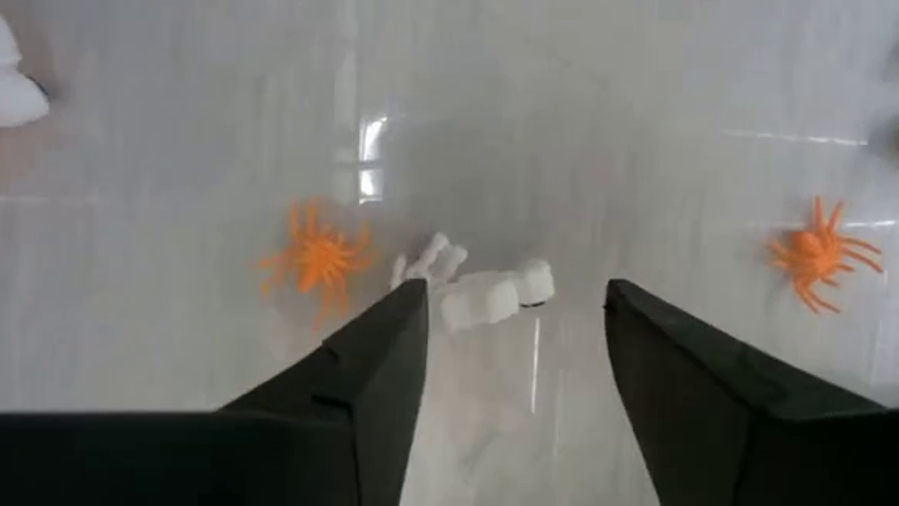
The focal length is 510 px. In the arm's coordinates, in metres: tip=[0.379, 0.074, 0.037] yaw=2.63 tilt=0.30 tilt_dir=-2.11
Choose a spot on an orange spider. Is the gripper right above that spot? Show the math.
Orange spider: pixel (814, 257)
Spot straight below the gripper: (516, 281)
Gap right in the image: about 0.093 m
Gap up in the image: about 0.005 m
Image right, in the arm's axes = (cos(yaw), sin(yaw)) = (cos(2.63), sin(2.63)) = (-0.872, 0.490)
Image up, in the arm's axes = (-sin(yaw), cos(yaw)) = (-0.490, -0.872)
Move = gap right * image right + gap up * image up = 0.093 * (-0.872, 0.490) + 0.005 * (-0.490, -0.872) = (-0.084, 0.041) m
Goal = tip + move = (0.379, 0.074) + (-0.084, 0.041) = (0.295, 0.115) m
Length of the move = sqrt((-0.084)^2 + 0.041^2) = 0.093 m
Lined up (within 0.02 m)? 0.093 >= 0.02, so no
